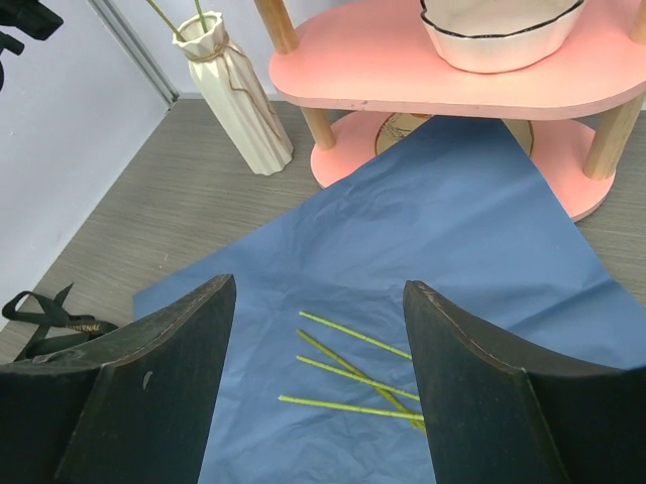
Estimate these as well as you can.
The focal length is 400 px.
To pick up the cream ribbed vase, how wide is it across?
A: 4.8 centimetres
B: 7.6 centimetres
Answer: B
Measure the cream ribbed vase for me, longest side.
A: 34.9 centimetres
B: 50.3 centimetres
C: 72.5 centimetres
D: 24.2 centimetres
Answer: D
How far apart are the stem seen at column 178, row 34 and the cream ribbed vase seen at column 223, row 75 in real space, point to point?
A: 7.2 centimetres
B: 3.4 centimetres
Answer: A
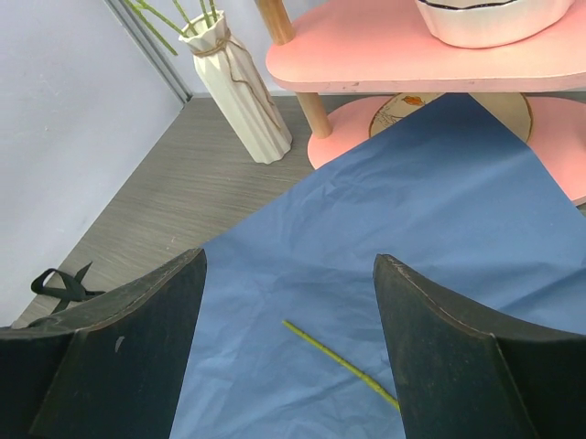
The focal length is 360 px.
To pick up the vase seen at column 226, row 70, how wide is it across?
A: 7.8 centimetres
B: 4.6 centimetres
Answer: A
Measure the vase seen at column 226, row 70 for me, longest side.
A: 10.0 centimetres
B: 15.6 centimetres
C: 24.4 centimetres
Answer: C
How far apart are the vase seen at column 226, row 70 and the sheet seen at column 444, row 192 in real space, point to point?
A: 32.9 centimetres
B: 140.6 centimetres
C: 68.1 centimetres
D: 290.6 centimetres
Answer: A
